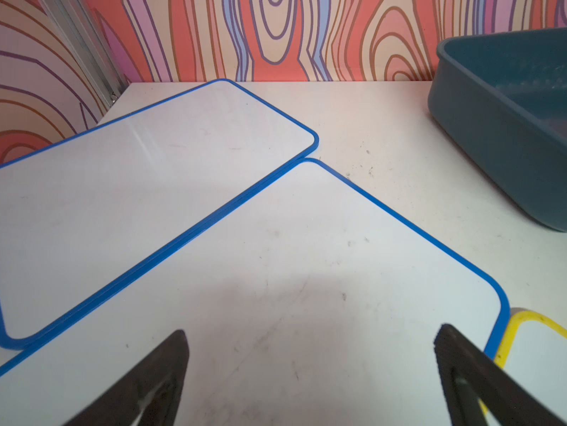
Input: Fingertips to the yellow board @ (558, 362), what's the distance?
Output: Close to 17.3 centimeters.
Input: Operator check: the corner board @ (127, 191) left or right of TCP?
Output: Left, that's it.
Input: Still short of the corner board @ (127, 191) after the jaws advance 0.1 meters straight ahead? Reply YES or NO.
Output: YES
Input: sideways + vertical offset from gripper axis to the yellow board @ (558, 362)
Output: The gripper should go 16.0 centimeters to the right and 5.8 centimeters down.
